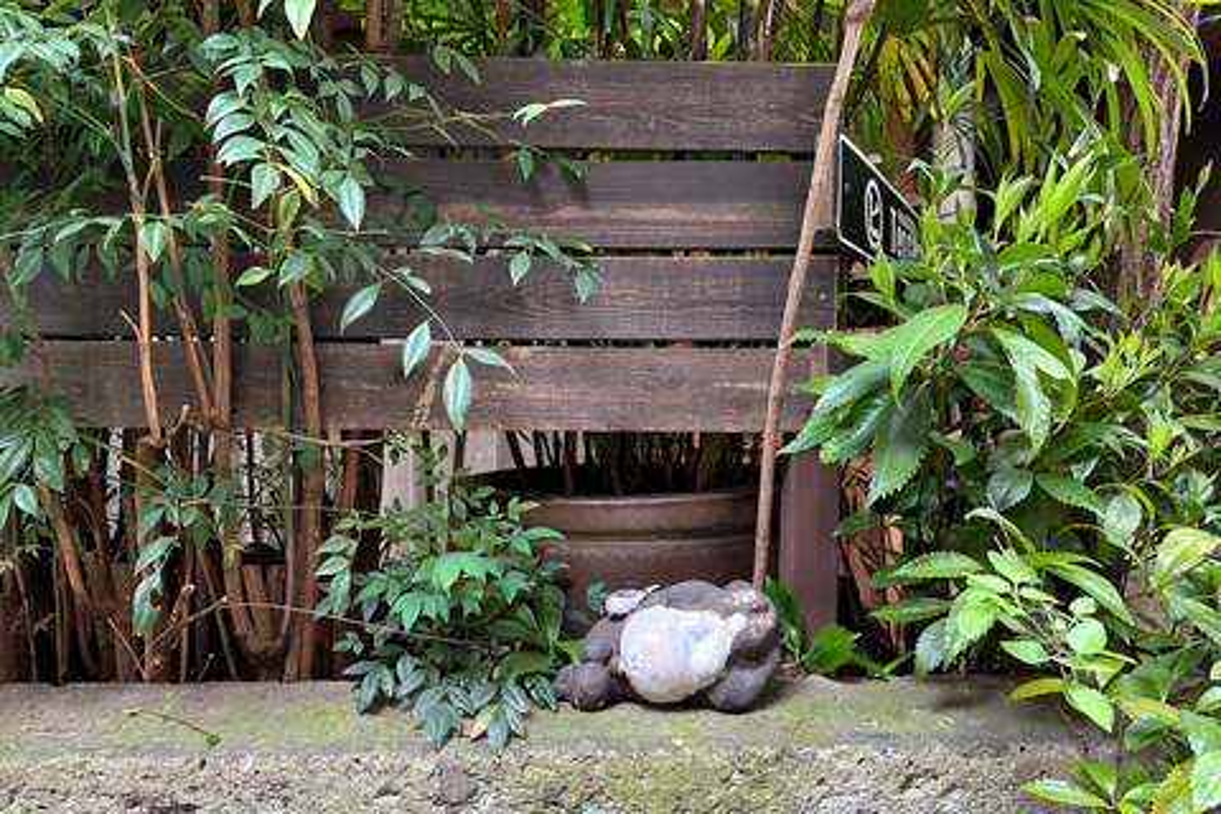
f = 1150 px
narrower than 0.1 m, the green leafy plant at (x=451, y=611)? No.
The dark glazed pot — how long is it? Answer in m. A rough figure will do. 0.3
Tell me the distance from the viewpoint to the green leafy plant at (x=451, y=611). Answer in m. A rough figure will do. 1.5
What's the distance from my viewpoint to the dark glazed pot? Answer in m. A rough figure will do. 1.5
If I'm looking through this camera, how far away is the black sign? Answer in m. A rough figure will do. 1.5
